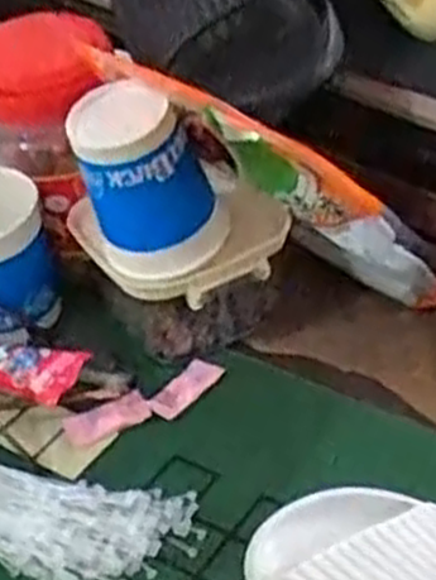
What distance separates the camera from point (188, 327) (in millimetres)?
571

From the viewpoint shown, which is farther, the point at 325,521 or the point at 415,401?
the point at 415,401

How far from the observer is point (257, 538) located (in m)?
0.432

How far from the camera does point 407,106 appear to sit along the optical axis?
1.881ft

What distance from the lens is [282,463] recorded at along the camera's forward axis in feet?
1.648

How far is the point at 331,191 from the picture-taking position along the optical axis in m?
0.499

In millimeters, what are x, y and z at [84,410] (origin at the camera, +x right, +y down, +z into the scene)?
(-74, 67, 540)

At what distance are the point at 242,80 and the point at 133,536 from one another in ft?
0.833

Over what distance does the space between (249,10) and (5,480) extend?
0.903 ft

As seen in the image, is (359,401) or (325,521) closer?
(325,521)

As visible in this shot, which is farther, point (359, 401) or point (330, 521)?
point (359, 401)

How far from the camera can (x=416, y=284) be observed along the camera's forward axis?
1.850 feet

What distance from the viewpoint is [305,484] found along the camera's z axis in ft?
1.622

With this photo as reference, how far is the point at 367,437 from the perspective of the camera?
0.509 meters

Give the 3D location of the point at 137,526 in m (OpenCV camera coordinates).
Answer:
(-0.039, 0.113, 0.457)

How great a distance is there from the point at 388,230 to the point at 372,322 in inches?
3.92

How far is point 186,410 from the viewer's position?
53.3cm

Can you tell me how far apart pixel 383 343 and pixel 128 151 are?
194mm

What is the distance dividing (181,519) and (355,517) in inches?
3.49

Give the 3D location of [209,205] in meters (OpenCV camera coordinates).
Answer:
(-0.004, -0.045, 0.539)

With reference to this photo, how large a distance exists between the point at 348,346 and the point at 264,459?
104 mm
